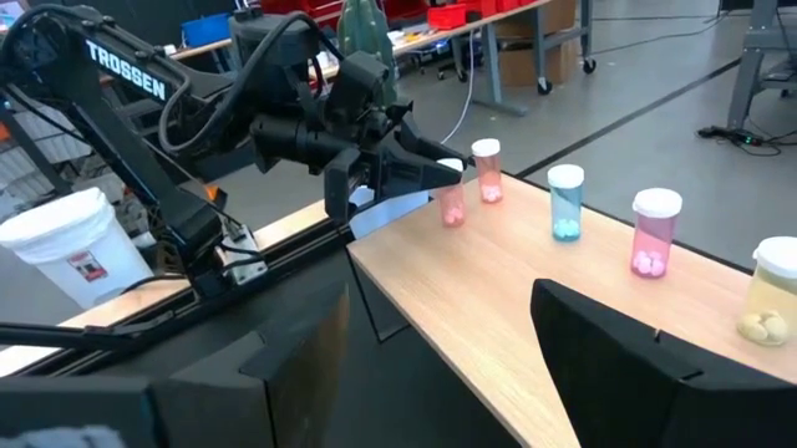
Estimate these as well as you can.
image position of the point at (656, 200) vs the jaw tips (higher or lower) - higher
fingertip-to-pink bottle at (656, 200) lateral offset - right 6.2in
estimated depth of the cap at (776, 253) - 8.3in
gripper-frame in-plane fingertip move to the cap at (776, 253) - right 7.4in, down 1.2in
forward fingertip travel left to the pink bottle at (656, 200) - 6.1in
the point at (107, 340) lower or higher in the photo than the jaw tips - lower
